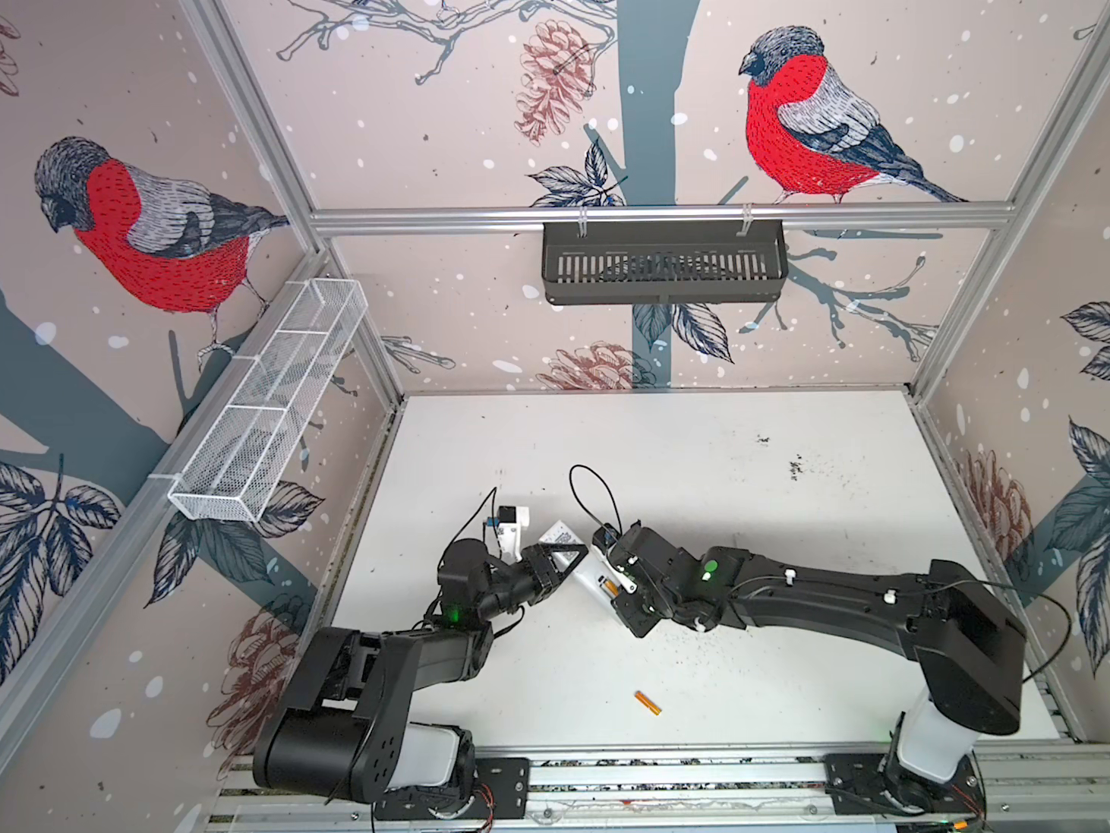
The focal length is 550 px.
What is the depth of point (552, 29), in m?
0.789
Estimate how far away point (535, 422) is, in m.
1.221
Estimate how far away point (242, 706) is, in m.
0.806
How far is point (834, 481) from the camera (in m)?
1.086
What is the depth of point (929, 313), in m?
1.136
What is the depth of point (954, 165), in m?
0.907
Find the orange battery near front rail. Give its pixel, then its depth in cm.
(638, 695), 82.8 cm
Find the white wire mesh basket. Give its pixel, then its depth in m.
(240, 462), 0.733 m
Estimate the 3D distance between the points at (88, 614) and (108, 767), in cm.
31.1
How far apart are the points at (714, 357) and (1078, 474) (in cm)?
68.0
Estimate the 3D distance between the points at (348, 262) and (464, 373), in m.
0.325
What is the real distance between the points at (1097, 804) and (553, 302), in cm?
106.1
